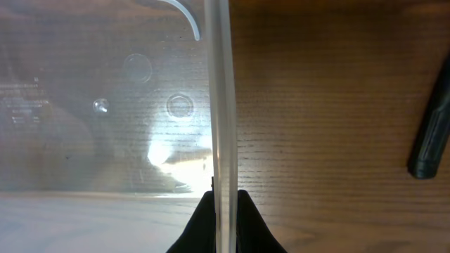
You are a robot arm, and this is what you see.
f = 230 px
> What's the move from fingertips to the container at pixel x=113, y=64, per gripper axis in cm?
It's 8 cm to the left, 4 cm up and 9 cm forward.
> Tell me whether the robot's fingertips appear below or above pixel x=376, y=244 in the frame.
The robot's fingertips appear above pixel x=376, y=244 in the frame.
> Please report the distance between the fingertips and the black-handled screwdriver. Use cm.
About 16 cm from the black-handled screwdriver.
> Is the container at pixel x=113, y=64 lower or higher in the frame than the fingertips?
In the frame, the container at pixel x=113, y=64 appears higher than the fingertips.
